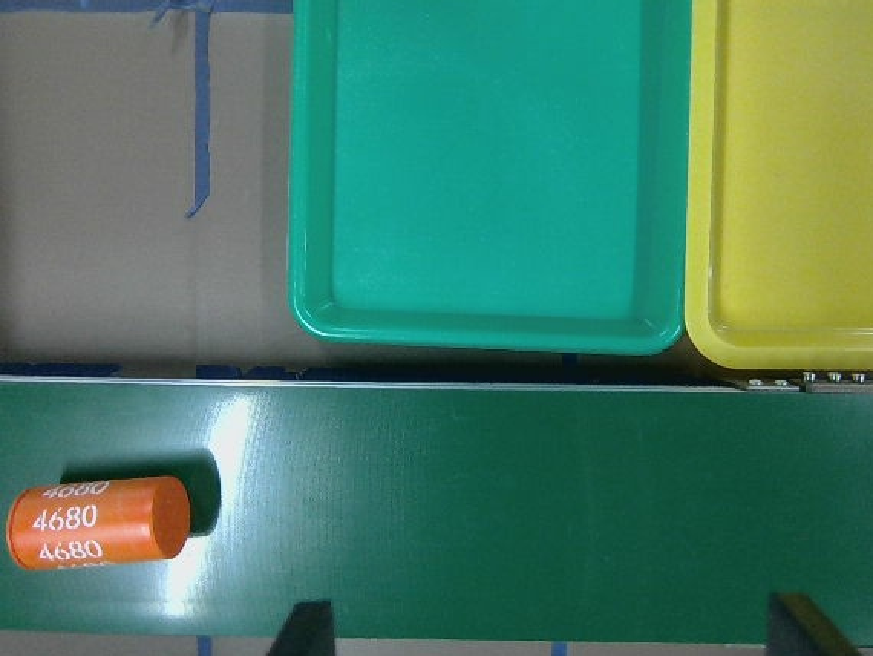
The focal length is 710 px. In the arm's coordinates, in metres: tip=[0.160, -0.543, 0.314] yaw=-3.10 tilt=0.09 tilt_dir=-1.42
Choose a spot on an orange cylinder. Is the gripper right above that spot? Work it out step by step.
Orange cylinder: pixel (130, 520)
Going straight down, the gripper lands at: (520, 447)
Error right in the image: about -0.213 m
Error up in the image: about -0.032 m
Image right, in the arm's axes = (cos(yaw), sin(yaw)) = (cos(-3.10), sin(-3.10)) = (-0.999, -0.042)
Image up, in the arm's axes = (-sin(yaw), cos(yaw)) = (0.042, -0.999)
Move = error right * image right + error up * image up = -0.213 * (-0.999, -0.042) + (-0.032) * (0.042, -0.999) = (0.211, 0.041) m
Target = tip + move = (0.160, -0.543) + (0.211, 0.041) = (0.371, -0.502) m
Distance to move = sqrt(0.211^2 + 0.041^2) = 0.215 m
Lined up (within 0.02 m)? 0.215 >= 0.02, so no
